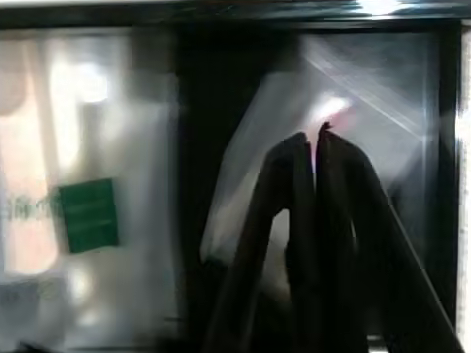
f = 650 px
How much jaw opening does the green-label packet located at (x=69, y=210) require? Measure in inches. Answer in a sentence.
The green-label packet located at (x=69, y=210) is approximately 0.9 inches in width.

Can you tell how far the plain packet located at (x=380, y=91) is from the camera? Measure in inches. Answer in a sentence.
In camera coordinates, the plain packet located at (x=380, y=91) has a depth of 9.8 inches.

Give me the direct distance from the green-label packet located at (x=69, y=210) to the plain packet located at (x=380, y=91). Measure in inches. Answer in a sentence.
The distance separating the green-label packet located at (x=69, y=210) and the plain packet located at (x=380, y=91) is roughly 5.2 inches.

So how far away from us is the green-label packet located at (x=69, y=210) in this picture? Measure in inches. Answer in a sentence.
Seen from the camera, the green-label packet located at (x=69, y=210) lies at a depth of 10.4 inches.

